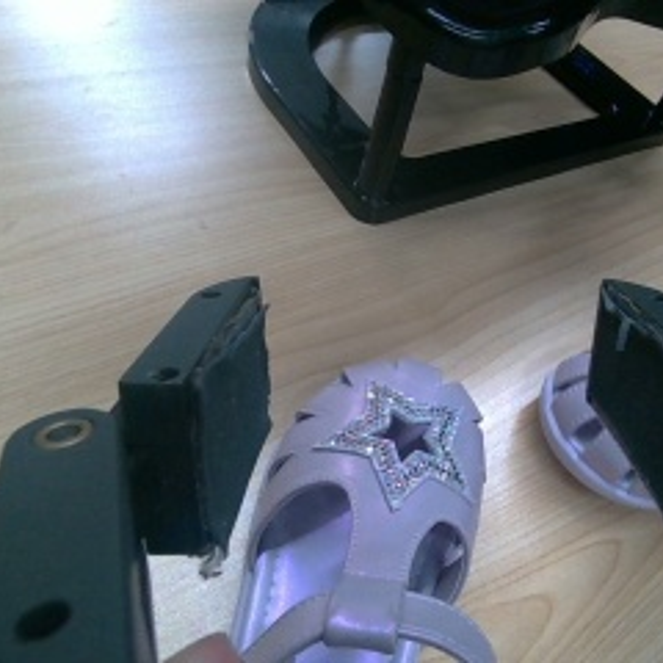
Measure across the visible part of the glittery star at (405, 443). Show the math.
Physical size ≈ 3.7 cm
Edge pixels: (366, 411), (462, 490)
Apparent size = √((462 − 366)² + (490 − 411)²) = 124 px
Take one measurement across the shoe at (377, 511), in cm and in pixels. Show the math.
Physical size ≈ 6.6 cm
Edge pixels: (258, 511), (479, 511)
Apparent size = 479 − 258 = 221 px
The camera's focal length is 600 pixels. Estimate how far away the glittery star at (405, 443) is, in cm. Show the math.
Depth = focal length × physical size / apparent size = 600 × 3.7 / 124 = 17.9 cm
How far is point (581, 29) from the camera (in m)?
0.262
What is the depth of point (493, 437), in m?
0.243
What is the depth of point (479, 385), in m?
0.258
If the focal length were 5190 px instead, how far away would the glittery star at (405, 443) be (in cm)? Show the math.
Depth = focal length × physical size / apparent size = 5190 × 3.7 / 124 = 154.9 cm
